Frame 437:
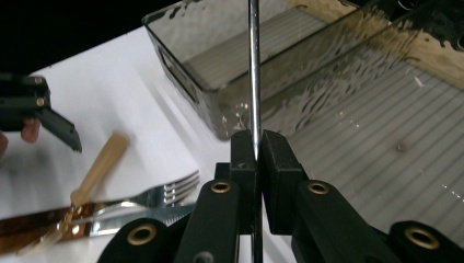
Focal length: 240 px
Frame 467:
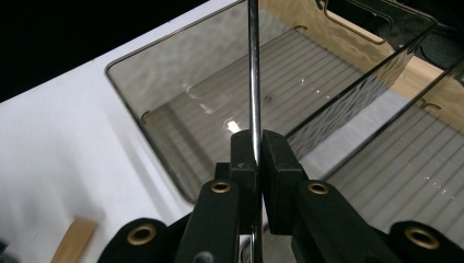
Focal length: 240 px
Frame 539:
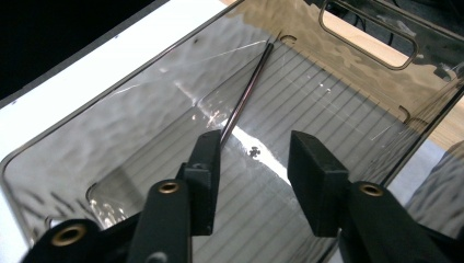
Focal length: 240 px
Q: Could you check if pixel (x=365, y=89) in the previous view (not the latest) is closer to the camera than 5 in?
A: No.
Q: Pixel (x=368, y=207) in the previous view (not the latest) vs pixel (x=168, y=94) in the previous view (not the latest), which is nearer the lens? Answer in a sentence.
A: Pixel (x=368, y=207) in the previous view (not the latest) is in front.
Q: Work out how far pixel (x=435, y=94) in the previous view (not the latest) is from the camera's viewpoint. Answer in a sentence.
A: The depth is 9.4 in.
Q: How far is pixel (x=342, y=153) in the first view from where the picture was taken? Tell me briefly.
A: About 9.0 in.
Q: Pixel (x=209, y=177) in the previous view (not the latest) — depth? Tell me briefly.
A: Estimated at 8.9 in.
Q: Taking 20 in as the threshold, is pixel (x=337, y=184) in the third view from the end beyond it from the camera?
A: No.
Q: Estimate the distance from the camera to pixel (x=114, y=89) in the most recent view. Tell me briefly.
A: Looks like 6.0 in.
